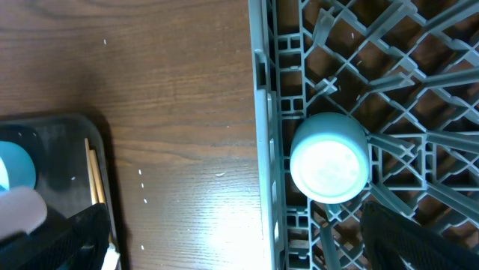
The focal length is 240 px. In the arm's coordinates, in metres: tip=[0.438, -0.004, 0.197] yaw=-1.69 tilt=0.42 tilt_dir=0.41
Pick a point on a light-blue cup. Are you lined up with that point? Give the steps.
Light-blue cup: at (17, 167)
Where the gripper would land: (265, 168)
Error right in the picture: about -0.363 m
Error up in the picture: about -0.033 m
Picture right, in the arm's axes = (cos(yaw), sin(yaw)) = (cos(-1.69), sin(-1.69)) = (-0.119, -0.993)
Picture up, in the arm's axes = (-sin(yaw), cos(yaw)) = (0.993, -0.119)
Move = error right * picture right + error up * picture up = -0.363 * (-0.119, -0.993) + (-0.033) * (0.993, -0.119) = (0.010, 0.364) m
Goal = tip + move = (0.438, -0.004) + (0.010, 0.364) = (0.448, 0.360) m
Length of the move = sqrt(0.010^2 + 0.364^2) = 0.364 m
Lined up (within 0.02 m)? 0.364 >= 0.02, so no
